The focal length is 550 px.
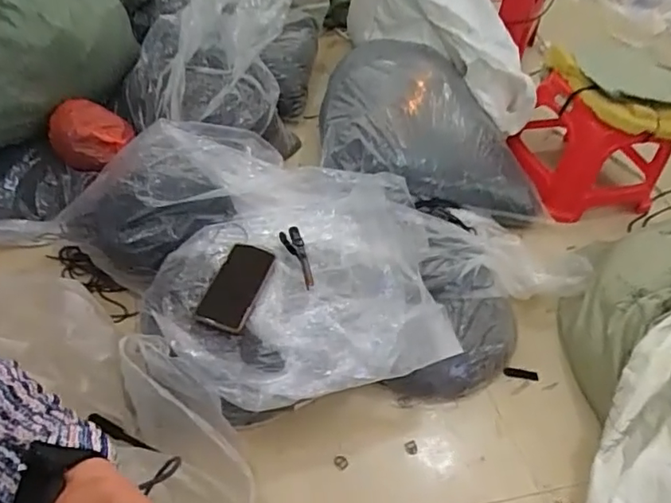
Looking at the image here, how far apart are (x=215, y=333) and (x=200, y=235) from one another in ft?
0.633

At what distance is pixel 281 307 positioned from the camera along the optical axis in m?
0.844

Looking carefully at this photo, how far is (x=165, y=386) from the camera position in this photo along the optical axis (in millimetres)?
783

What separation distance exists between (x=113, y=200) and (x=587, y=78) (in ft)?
3.520

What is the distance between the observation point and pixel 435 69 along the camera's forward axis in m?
1.489

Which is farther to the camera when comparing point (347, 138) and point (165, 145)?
point (347, 138)

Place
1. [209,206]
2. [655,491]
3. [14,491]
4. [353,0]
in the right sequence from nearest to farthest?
1. [14,491]
2. [655,491]
3. [209,206]
4. [353,0]

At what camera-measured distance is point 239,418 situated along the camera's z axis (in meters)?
0.884

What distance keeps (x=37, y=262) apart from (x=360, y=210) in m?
0.656

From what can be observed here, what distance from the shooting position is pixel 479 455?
0.921 meters

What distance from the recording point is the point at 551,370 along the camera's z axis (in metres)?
1.069

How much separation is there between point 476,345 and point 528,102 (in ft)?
2.391

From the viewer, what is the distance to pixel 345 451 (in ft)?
2.929

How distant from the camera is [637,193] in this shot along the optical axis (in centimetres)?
138.9

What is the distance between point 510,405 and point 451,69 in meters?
0.899

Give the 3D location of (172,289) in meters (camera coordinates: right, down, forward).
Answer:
(-0.255, 0.059, 0.844)

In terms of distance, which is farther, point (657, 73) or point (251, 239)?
point (657, 73)

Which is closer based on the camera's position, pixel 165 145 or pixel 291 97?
pixel 165 145

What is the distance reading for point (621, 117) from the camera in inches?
49.90

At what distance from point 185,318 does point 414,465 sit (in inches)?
17.11

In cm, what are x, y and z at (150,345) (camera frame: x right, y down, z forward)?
(-27.1, 13.8, 78.9)

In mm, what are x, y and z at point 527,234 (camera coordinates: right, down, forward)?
(450, -40, 1334)

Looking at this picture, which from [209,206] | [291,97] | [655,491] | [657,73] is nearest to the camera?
[655,491]
